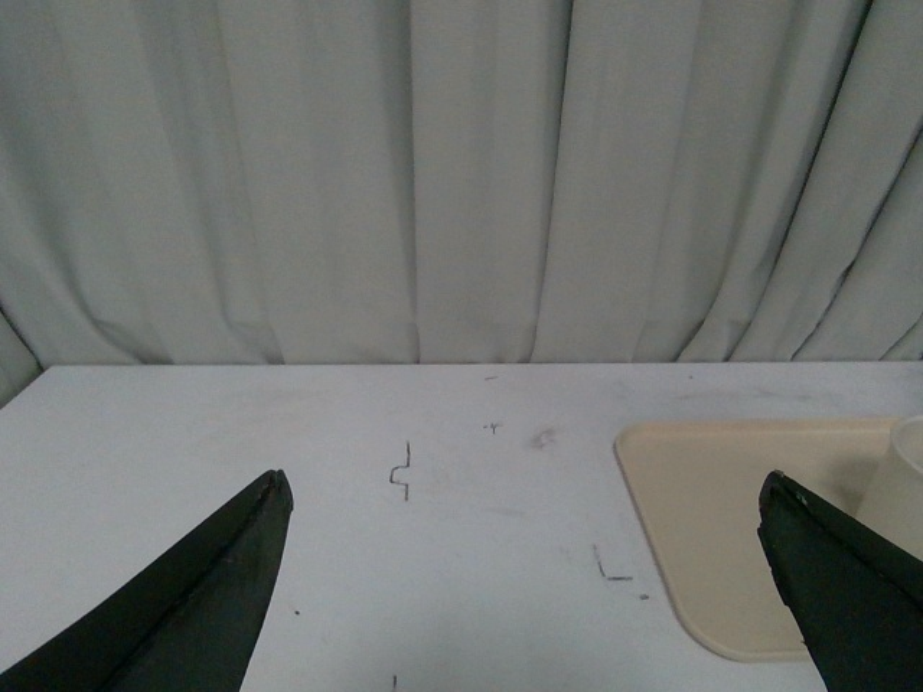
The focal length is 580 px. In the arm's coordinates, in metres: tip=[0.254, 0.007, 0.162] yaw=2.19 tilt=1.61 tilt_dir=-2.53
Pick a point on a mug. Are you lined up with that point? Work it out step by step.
Mug: pixel (903, 483)
Going straight down, the gripper lands: below the picture
Gap right in the picture ≈ 0.282 m
Gap up in the picture ≈ 0.205 m
Picture right, in the arm's axes = (cos(yaw), sin(yaw)) = (cos(2.19), sin(2.19)) = (-0.580, 0.814)
Picture up, in the arm's axes = (-sin(yaw), cos(yaw)) = (-0.814, -0.580)
Move = gap right × picture right + gap up × picture up = 0.282 × (-0.580, 0.814) + 0.205 × (-0.814, -0.580) = (-0.330, 0.111) m
New position = tip + move = (0.254, 0.007) + (-0.330, 0.111) = (-0.076, 0.118) m
Length of the move = √((-0.330)² + 0.111²) = 0.348 m
Lined up (within 0.02 m)? 0.348 ≥ 0.02, so no
